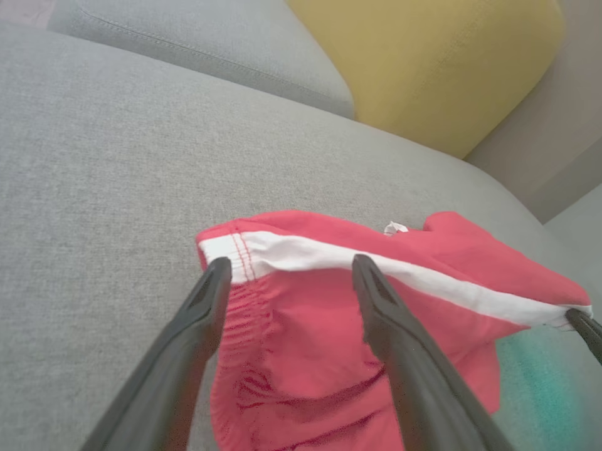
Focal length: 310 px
Which one is less deep in the scene, the gathered waistband located at (240, 313) or the spot at (585, 349)?
That would be the gathered waistband located at (240, 313).
Which one is less deep in the scene, the spot at (230, 420) or the spot at (570, 77)?
That would be the spot at (230, 420).
Which one is less deep in the scene, the spot at (102, 26) or the spot at (373, 216)?
That would be the spot at (373, 216).
Work out how far the gathered waistband located at (240, 313) is from the spot at (251, 306).
About 5 mm, straight-line.
